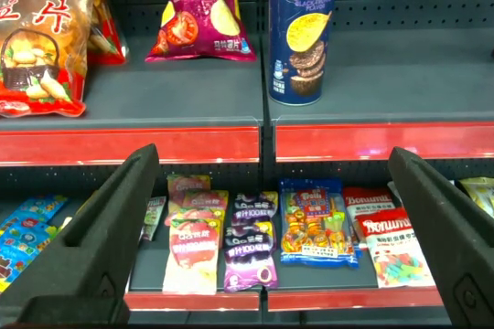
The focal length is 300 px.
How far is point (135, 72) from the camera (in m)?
0.437
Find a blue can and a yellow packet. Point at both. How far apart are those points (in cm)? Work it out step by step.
Blue can: pixel (299, 16), depth ≈ 28.7 cm
Yellow packet: pixel (486, 188), depth ≈ 77.8 cm
Offset across the image ≈ 60.6 cm
Depth offset = 77.8 − 28.7 = 49.1 cm
Total distance = √(offset across the image² + depth offset²) = √(60.6² + 49.1²) = 78.0 cm
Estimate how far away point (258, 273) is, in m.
0.619
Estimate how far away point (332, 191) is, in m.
0.750
